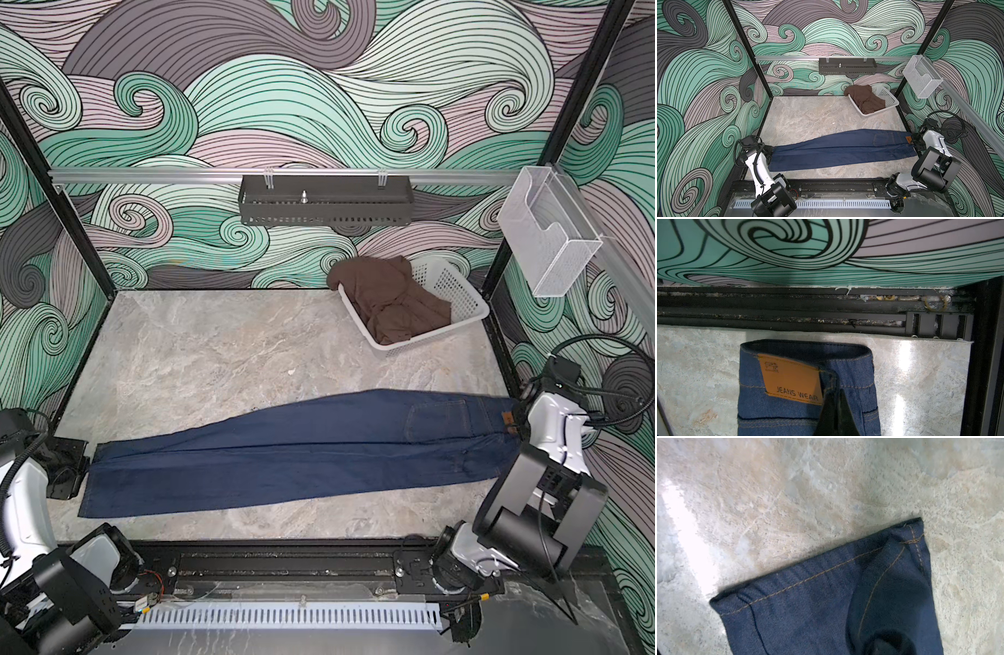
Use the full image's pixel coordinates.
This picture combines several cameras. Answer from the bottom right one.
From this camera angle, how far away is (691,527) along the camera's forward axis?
141mm

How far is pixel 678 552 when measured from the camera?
14.3 centimetres

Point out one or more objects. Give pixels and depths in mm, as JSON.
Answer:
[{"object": "hem", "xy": [817, 571], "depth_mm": 158}]

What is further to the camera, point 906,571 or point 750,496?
point 906,571

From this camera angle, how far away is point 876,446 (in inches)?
5.82

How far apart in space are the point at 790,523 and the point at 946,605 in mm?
166

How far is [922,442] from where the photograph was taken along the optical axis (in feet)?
0.501

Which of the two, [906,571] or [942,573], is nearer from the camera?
[906,571]

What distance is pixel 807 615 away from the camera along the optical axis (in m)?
0.163

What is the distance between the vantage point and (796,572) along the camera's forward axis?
156 millimetres

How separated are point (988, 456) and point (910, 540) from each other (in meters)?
0.099

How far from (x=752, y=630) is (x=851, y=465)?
0.419 ft

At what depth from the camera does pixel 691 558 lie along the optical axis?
145 millimetres

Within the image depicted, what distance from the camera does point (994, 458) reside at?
0.548 ft

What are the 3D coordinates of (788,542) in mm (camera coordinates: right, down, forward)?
(-27, -2, 153)

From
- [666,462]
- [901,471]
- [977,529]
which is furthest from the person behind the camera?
[977,529]

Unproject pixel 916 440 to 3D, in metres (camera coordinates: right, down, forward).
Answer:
(0.064, -0.074, 0.152)

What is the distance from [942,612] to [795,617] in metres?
0.142
